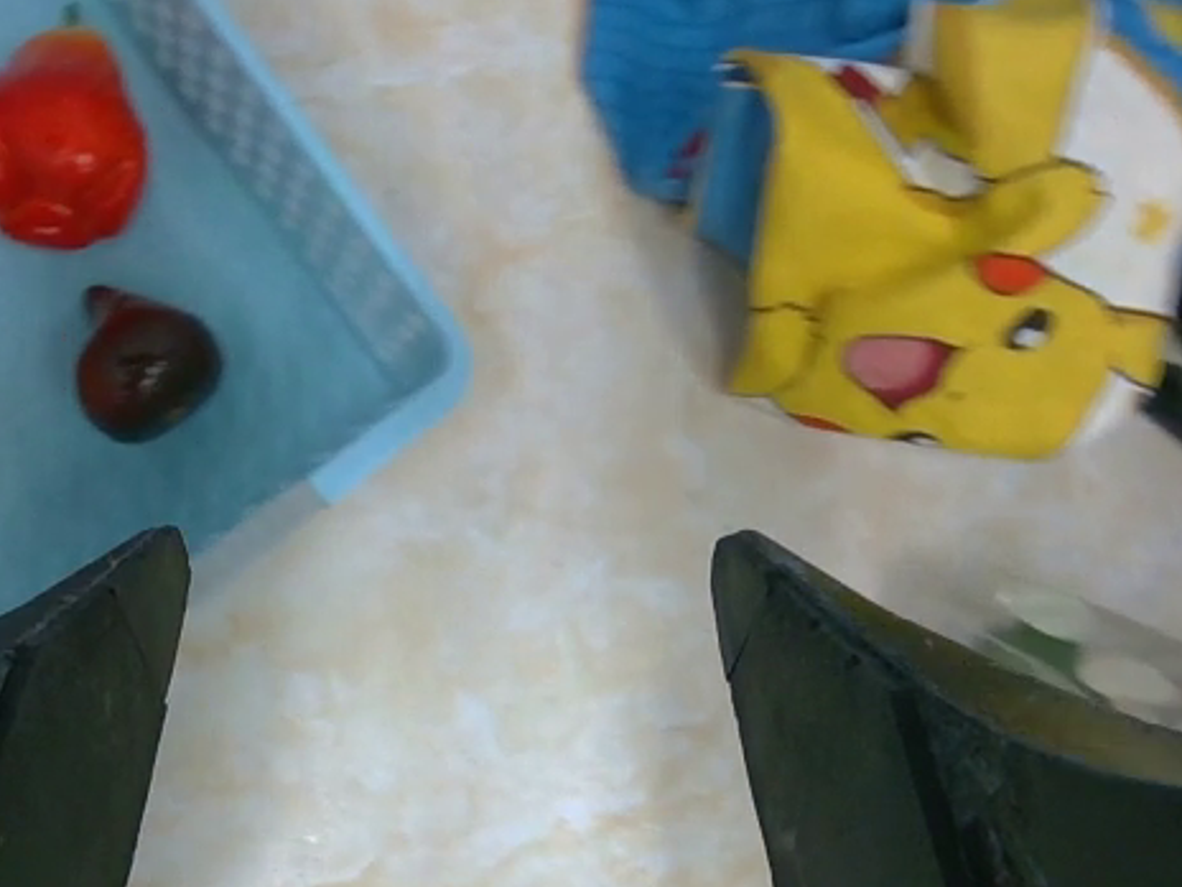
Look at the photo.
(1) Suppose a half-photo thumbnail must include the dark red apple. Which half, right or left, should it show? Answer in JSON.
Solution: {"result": "left"}
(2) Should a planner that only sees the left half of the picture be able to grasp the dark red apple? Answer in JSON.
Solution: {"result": "yes"}
